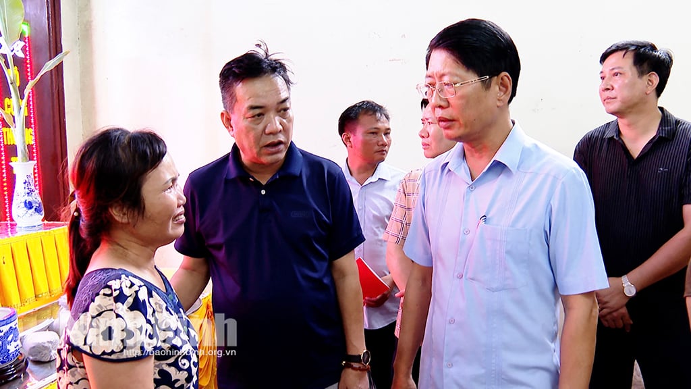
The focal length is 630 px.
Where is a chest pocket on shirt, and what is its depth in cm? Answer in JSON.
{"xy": [499, 257], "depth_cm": 123.8}
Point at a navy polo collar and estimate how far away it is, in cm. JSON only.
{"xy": [283, 171], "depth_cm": 142.9}
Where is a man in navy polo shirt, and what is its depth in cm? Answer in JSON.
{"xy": [274, 245], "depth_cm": 139.5}
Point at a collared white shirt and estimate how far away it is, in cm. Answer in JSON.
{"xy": [501, 264], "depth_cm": 123.7}
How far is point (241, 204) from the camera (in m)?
1.419
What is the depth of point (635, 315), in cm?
191.1
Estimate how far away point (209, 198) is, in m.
1.445
